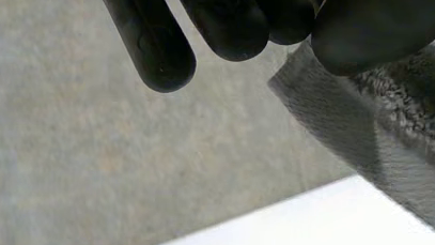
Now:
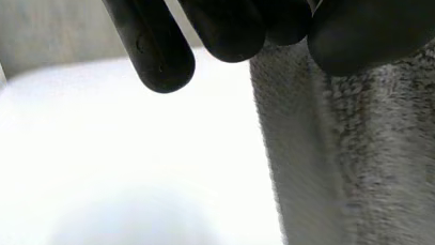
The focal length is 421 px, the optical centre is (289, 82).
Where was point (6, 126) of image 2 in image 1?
out of view
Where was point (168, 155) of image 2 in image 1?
out of view
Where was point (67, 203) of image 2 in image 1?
out of view
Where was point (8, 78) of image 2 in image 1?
out of view
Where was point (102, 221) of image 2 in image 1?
out of view
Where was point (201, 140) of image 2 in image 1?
out of view
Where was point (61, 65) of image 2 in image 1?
out of view
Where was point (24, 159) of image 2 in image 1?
out of view
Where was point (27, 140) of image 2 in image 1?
out of view
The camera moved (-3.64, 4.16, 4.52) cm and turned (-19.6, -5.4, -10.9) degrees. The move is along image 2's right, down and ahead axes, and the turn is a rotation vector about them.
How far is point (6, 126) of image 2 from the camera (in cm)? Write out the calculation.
In image 1: out of view, so can't triangulate
Estimated depth ≈ 45.6 cm
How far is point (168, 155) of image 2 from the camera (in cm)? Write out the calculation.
In image 1: out of view, so can't triangulate
Estimated depth ≈ 38.3 cm
